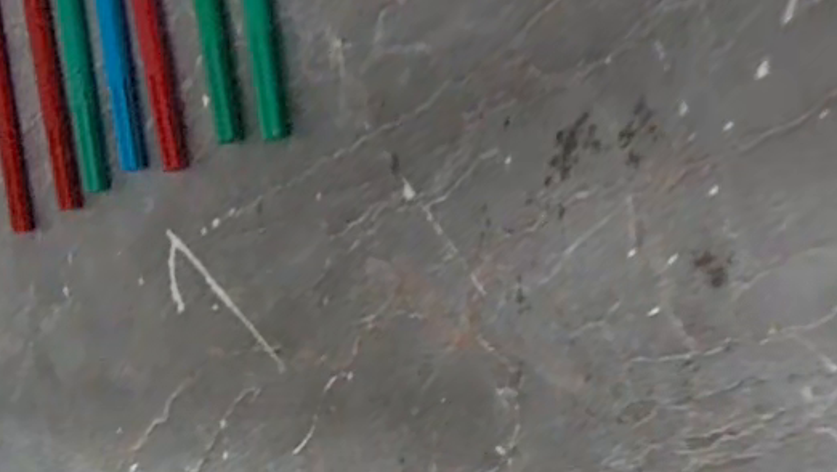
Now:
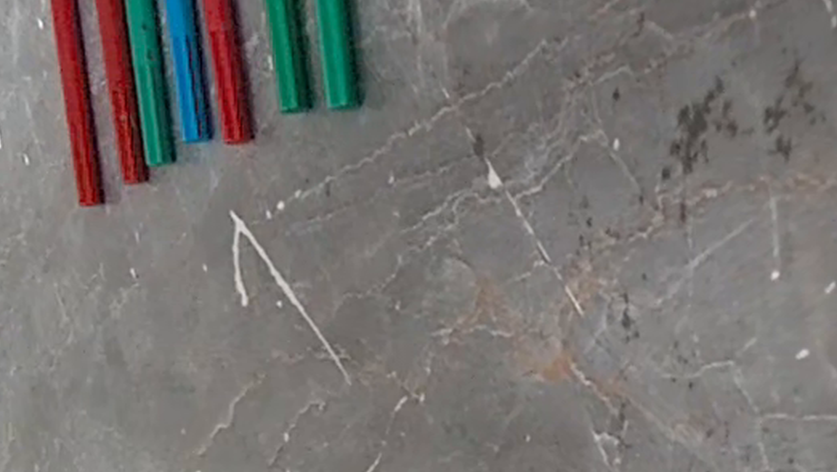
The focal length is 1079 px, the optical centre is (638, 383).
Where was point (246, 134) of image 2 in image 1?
[182, 162]
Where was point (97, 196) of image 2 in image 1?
[28, 223]
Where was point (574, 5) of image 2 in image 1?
[471, 54]
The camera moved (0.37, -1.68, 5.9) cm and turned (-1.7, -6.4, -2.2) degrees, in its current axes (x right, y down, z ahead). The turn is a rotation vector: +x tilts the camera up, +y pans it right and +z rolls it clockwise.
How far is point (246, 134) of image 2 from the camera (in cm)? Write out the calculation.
Same point in image 1: (182, 162)
Lens distortion: small, but non-square pixels can throw off triangulation
Estimated depth ≈ 28.9 cm
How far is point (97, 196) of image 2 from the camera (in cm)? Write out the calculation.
Same point in image 1: (28, 223)
Lens distortion: small, but non-square pixels can throw off triangulation
Estimated depth ≈ 36.5 cm
